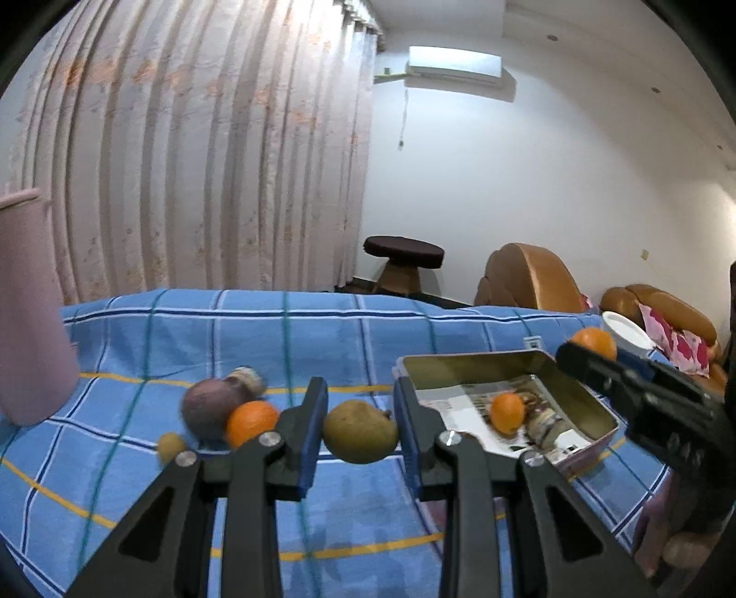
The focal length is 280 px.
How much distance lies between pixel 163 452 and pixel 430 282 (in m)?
2.53

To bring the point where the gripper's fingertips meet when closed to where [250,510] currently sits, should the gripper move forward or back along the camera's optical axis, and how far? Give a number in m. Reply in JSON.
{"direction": "back", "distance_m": 0.083}

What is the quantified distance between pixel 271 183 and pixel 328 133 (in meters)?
0.74

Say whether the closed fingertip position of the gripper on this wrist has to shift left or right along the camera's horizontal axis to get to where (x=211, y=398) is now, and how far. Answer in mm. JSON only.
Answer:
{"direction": "left", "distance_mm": 104}

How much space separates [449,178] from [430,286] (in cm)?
100.0

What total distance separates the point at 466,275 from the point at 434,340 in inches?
90.36

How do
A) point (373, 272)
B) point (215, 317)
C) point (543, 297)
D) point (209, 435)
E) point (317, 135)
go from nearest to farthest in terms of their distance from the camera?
point (209, 435) < point (215, 317) < point (543, 297) < point (317, 135) < point (373, 272)

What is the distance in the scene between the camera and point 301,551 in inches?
4.71

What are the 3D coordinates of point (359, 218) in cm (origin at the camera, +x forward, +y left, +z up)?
(237.6, 0.1, 84.7)

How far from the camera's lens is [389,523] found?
0.478 ft

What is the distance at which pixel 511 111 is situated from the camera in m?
1.67

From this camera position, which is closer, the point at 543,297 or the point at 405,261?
the point at 543,297

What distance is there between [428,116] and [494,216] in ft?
3.46

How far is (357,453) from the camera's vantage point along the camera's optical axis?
3.69 inches

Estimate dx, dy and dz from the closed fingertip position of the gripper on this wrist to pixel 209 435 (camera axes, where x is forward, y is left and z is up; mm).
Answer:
(39, 108, -53)

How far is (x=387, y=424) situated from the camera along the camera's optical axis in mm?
99

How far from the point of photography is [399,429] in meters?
0.10

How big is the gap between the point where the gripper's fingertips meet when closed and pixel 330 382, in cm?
14.5

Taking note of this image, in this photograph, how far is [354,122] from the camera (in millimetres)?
1844

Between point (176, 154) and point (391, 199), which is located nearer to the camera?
point (176, 154)

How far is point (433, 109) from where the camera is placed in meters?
1.90

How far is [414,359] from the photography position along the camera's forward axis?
0.829 ft

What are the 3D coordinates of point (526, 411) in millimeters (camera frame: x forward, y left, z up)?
(227, -162, -94)

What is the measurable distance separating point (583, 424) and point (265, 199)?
4.723 feet

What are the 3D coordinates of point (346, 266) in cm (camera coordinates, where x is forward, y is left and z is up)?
(243.4, 11.4, 42.4)

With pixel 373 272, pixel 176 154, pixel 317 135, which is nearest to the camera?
pixel 176 154

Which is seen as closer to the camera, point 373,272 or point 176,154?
point 176,154
